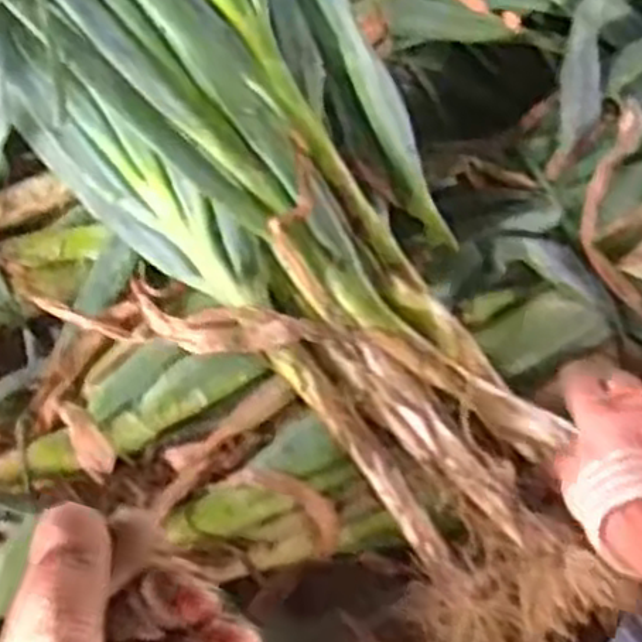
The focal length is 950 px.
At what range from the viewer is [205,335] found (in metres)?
0.67

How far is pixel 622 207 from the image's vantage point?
0.74 m

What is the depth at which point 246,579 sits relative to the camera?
0.71m

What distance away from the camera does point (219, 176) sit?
685mm

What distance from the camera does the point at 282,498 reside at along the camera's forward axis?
2.260ft

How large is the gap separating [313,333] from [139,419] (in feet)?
0.47

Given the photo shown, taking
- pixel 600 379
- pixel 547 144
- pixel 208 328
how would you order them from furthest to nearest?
pixel 547 144 → pixel 208 328 → pixel 600 379

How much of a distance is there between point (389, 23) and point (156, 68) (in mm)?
202

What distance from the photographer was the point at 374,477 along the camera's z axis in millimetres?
655

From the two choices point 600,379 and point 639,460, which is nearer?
point 639,460

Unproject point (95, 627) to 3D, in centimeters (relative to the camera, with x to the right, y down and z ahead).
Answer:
(-6.8, 9.1, 29.0)

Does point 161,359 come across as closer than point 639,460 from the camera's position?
No

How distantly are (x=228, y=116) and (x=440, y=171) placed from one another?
0.566 ft

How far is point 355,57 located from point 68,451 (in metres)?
0.37

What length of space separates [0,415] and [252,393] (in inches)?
7.55

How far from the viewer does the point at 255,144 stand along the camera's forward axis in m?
0.69

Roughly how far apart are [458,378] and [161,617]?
0.37 meters

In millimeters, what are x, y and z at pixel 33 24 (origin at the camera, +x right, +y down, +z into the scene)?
(-215, -222, 681)

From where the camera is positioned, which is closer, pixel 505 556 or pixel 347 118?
pixel 505 556

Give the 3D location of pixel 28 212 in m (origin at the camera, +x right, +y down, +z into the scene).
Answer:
(-0.245, -0.090, 0.776)

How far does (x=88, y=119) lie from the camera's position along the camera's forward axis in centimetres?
71.6

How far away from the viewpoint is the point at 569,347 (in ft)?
2.34

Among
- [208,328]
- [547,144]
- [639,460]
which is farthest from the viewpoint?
[547,144]
